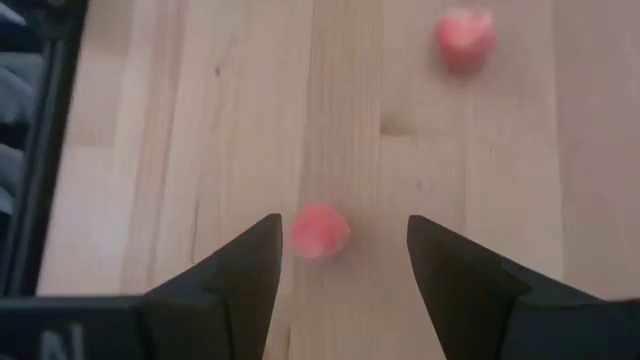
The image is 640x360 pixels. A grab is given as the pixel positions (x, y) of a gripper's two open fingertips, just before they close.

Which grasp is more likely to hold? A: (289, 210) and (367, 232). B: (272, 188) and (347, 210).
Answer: A

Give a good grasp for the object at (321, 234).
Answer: [[323, 278], [325, 189]]

